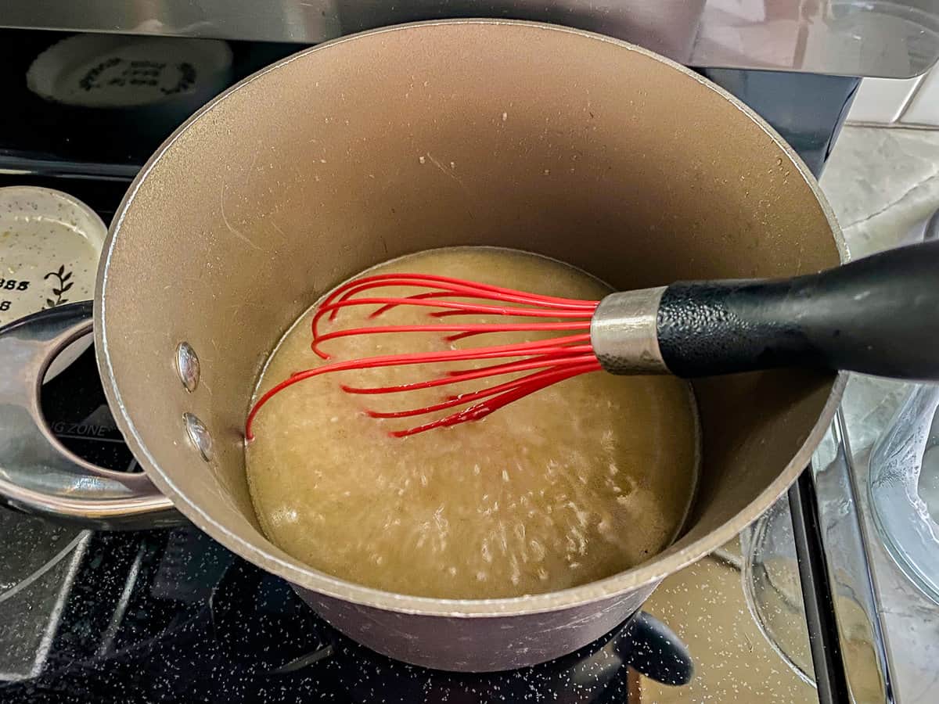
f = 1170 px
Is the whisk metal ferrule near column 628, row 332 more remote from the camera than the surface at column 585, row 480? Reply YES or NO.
NO
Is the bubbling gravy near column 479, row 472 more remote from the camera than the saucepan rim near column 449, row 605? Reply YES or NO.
YES
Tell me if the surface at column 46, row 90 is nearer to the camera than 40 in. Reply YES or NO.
YES
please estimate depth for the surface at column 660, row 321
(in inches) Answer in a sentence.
The surface at column 660, row 321 has a depth from the camera of 13.1 in.
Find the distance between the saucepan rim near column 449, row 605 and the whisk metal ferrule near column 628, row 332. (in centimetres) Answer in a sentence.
The direct distance between the saucepan rim near column 449, row 605 and the whisk metal ferrule near column 628, row 332 works out to 9.6 cm.
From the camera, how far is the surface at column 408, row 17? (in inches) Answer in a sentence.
Along the camera's viewing axis, the surface at column 408, row 17 is 15.7 in out.
